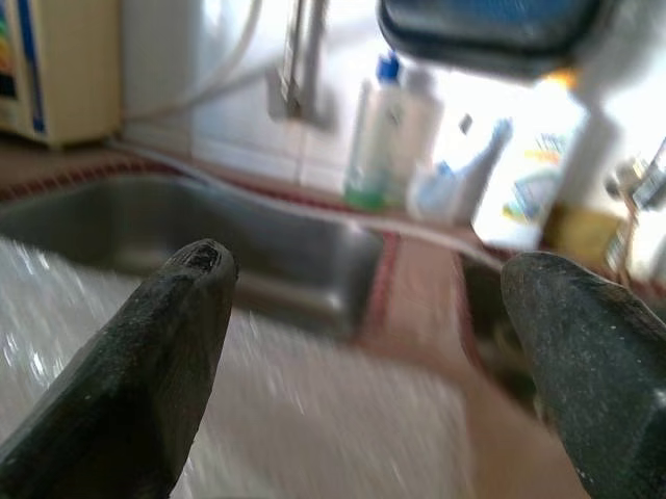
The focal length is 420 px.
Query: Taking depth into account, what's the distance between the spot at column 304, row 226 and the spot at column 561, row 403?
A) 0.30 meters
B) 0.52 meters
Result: B)
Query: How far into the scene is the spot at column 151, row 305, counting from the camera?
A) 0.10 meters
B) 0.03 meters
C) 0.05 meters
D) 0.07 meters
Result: D)
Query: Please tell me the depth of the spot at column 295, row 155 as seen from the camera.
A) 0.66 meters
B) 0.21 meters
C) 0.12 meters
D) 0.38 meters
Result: A)
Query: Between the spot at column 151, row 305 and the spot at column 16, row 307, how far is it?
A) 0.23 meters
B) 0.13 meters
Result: A)
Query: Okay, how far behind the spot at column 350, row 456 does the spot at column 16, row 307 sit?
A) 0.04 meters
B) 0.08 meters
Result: A)
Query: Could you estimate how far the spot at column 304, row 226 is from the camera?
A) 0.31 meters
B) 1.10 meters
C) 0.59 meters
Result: C)
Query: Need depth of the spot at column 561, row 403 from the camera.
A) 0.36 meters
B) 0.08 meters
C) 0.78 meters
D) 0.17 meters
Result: B)
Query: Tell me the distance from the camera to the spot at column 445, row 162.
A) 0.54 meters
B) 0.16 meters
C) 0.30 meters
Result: A)
